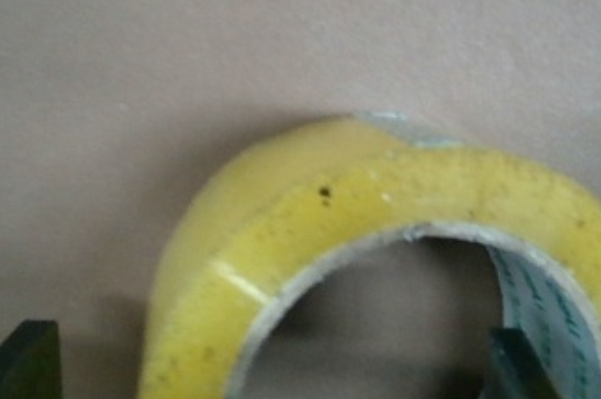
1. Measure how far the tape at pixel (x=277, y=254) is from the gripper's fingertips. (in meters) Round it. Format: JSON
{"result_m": 0.06}
